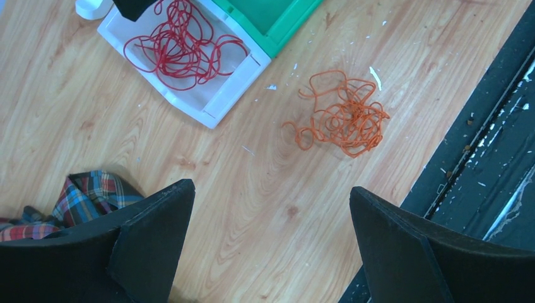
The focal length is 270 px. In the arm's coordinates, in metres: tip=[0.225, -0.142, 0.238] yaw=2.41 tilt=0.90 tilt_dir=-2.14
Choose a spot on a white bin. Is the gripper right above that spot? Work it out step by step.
White bin: at (243, 79)
Spot straight below the gripper: (306, 170)
Offset right in the picture ≈ -0.078 m
Offset up in the picture ≈ 0.115 m
Picture right, in the arm's axes = (cos(yaw), sin(yaw)) = (cos(2.41), sin(2.41)) = (-0.744, 0.668)
Picture up, in the arm's axes = (-sin(yaw), cos(yaw)) = (-0.668, -0.744)
Move = offset right × picture right + offset up × picture up = -0.078 × (-0.744, 0.668) + 0.115 × (-0.668, -0.744) = (-0.019, -0.138) m
Target = tip + move = (0.225, -0.142) + (-0.019, -0.138) = (0.206, -0.280) m
Length of the move = √((-0.019)² + (-0.138)²) = 0.139 m
Lined up (within 0.02 m)? 0.139 ≥ 0.02, so no
